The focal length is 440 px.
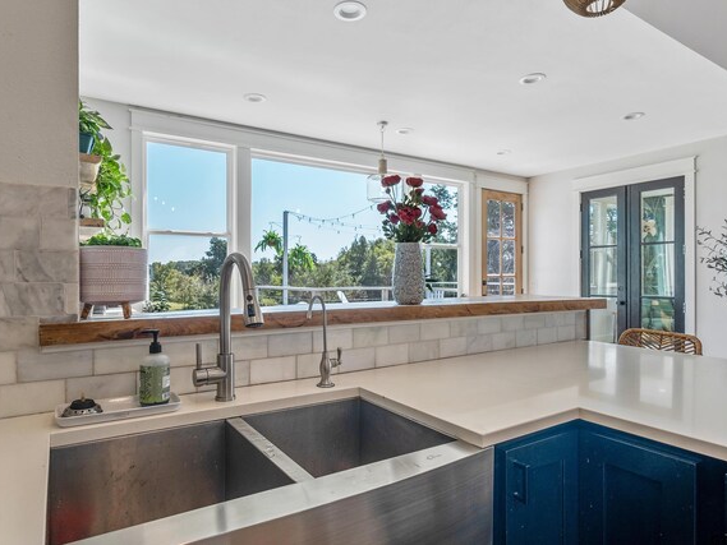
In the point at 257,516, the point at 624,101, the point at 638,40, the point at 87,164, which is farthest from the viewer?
the point at 624,101

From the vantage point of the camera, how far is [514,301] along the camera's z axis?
1.93 meters

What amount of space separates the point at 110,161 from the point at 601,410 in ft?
8.13

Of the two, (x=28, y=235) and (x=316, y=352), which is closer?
(x=28, y=235)

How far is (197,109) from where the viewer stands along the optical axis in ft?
12.1

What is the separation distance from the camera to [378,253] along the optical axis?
5380 millimetres

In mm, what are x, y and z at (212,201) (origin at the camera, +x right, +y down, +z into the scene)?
(-1399, -664, 4075)

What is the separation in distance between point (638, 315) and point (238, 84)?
185 inches

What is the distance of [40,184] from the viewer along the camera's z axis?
101 centimetres

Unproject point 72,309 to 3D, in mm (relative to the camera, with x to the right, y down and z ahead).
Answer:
(-712, 90, 1067)

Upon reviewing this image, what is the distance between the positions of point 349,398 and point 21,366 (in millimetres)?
809

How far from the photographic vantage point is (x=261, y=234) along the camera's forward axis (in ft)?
14.5

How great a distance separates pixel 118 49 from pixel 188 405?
8.31 ft

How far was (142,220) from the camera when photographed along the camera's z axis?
370cm

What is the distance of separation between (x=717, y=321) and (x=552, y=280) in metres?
1.86

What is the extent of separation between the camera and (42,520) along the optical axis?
62 cm

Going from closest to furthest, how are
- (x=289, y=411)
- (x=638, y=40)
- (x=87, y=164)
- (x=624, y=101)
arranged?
(x=289, y=411)
(x=87, y=164)
(x=638, y=40)
(x=624, y=101)

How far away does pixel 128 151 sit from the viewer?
3.61m

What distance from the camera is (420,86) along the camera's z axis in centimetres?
322

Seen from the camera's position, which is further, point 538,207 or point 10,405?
point 538,207

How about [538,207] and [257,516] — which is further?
[538,207]

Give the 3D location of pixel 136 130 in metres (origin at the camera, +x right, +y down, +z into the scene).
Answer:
(-1.88, -1.17, 3.62)

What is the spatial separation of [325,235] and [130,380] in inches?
154
